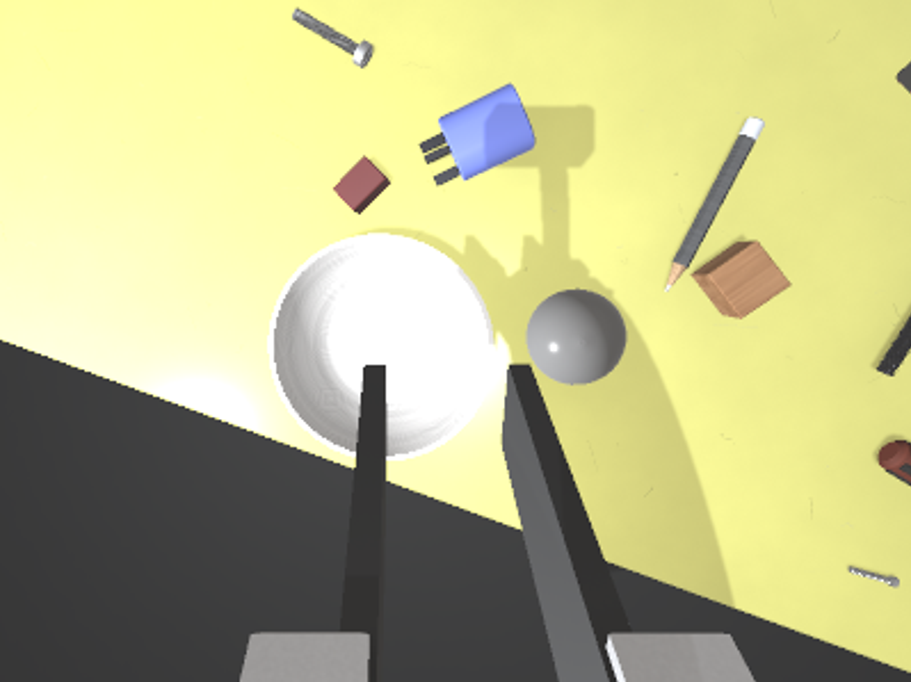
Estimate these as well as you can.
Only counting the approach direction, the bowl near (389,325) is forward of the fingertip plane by 23.8 centimetres.
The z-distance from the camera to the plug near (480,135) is 35.0 centimetres.
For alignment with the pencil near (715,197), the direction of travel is right.
